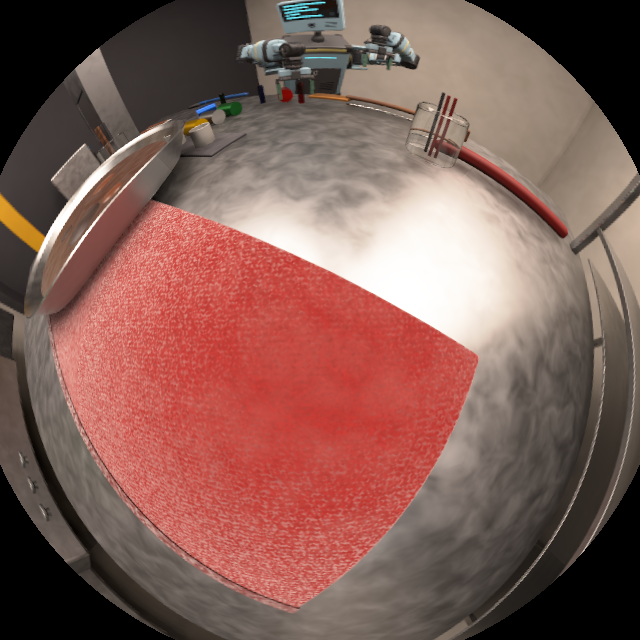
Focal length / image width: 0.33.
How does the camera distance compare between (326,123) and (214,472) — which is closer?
(214,472)

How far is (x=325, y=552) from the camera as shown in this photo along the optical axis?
4.97 inches

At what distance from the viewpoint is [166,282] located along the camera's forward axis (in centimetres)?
22.9

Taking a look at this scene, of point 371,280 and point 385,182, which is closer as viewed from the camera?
point 371,280

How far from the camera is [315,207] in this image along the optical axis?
29.2 centimetres

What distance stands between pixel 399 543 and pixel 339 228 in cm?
43.2

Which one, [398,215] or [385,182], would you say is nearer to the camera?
[398,215]

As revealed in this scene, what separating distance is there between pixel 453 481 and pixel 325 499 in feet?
0.52

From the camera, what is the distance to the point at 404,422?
17.4 cm

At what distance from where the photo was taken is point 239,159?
359mm

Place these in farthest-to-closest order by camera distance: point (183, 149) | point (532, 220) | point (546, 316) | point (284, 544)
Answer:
point (183, 149) → point (532, 220) → point (546, 316) → point (284, 544)

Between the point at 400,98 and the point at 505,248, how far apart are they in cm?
290.6

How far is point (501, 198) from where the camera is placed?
1.068 ft

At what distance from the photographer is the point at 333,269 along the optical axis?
0.837 ft

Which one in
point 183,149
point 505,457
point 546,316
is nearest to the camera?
point 505,457

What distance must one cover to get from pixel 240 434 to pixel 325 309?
0.15 m

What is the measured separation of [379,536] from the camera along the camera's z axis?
132 mm

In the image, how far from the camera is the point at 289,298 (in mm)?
216

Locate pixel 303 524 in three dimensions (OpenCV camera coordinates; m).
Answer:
(-0.017, 0.205, 0.141)

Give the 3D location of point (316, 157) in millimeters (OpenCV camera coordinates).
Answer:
(-7, -333, 345)

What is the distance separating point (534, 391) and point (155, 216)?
0.71 m

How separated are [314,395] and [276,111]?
890 millimetres

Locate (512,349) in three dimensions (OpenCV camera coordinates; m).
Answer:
(0.279, 0.043, 0.215)
